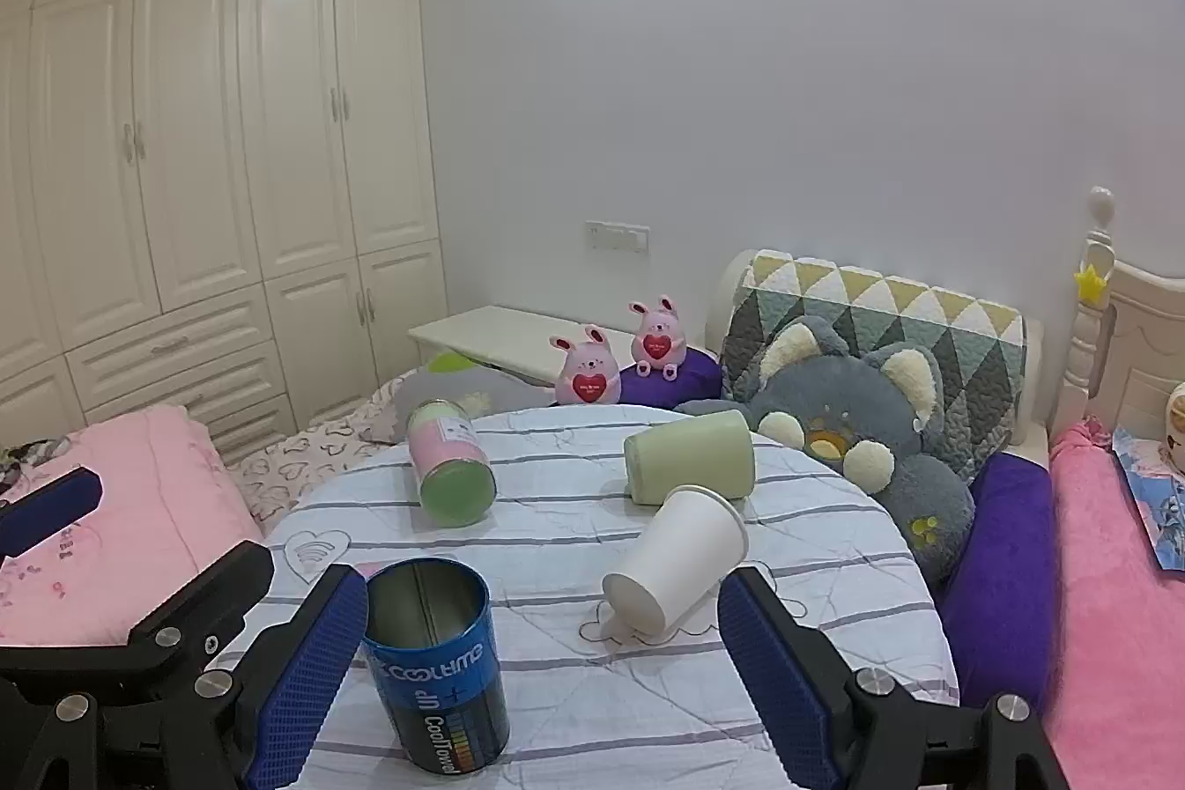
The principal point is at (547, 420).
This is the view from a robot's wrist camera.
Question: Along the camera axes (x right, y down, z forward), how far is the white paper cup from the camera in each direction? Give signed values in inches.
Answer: (3.9, 2.8, 13.2)

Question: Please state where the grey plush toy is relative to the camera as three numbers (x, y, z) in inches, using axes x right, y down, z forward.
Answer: (22.2, -1.1, 32.4)

